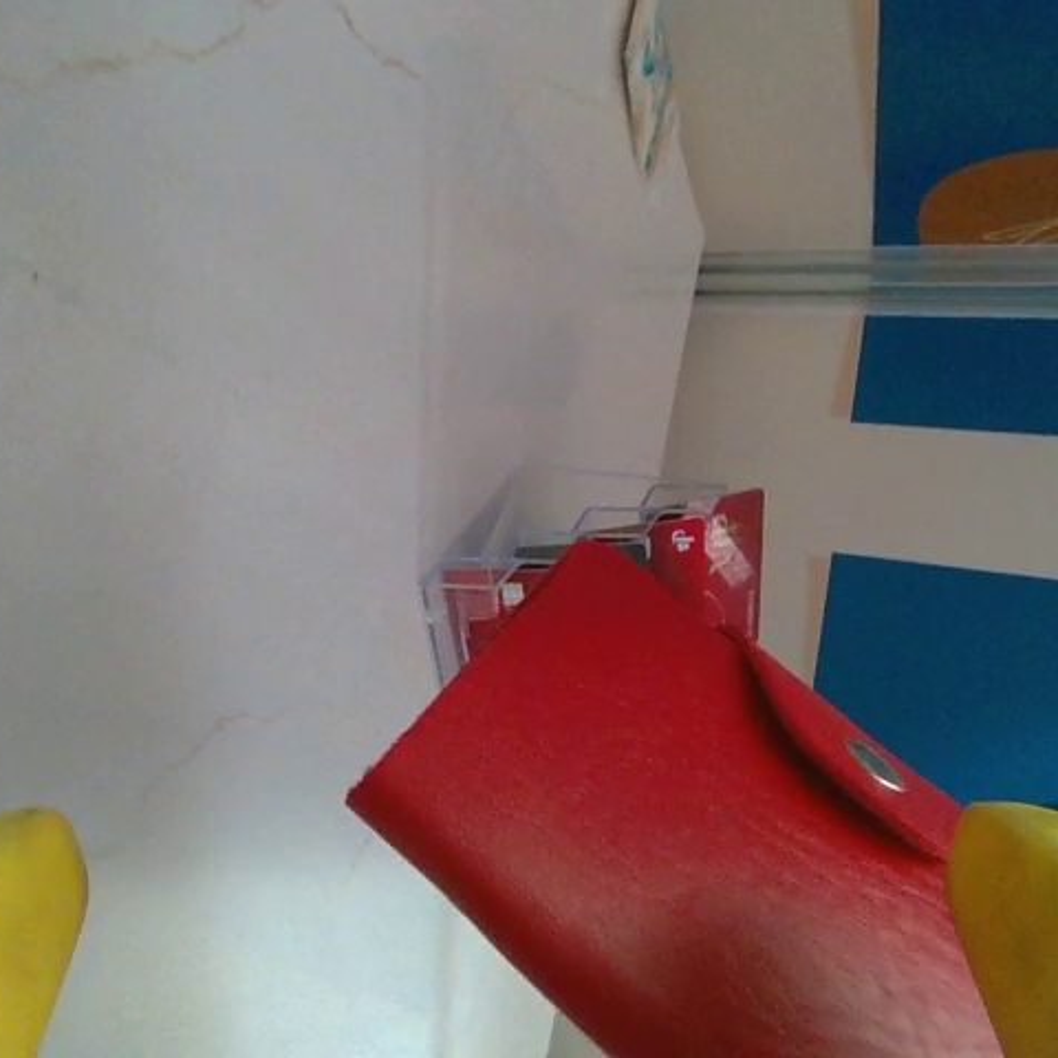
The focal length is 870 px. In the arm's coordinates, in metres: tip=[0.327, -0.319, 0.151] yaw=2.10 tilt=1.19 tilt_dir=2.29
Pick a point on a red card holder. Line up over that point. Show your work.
Red card holder: pixel (684, 847)
Spot straight below the gripper: (484, 843)
Gap right in the image ~ 0.018 m
Gap up in the image ~ -0.007 m
Image right, in the arm's axes = (cos(yaw), sin(yaw)) = (cos(2.10), sin(2.10)) = (-0.505, 0.863)
Image up, in the arm's axes = (-sin(yaw), cos(yaw)) = (-0.863, -0.505)
Move = gap right * image right + gap up * image up = 0.018 * (-0.505, 0.863) + (-0.007) * (-0.863, -0.505) = (-0.003, 0.019) m
Goal = tip + move = (0.327, -0.319) + (-0.003, 0.019) = (0.324, -0.300) m
Distance to move = sqrt((-0.003)**2 + 0.019**2) = 0.019 m
Already lined up (within 0.02 m)? 0.019 < 0.02, so yes
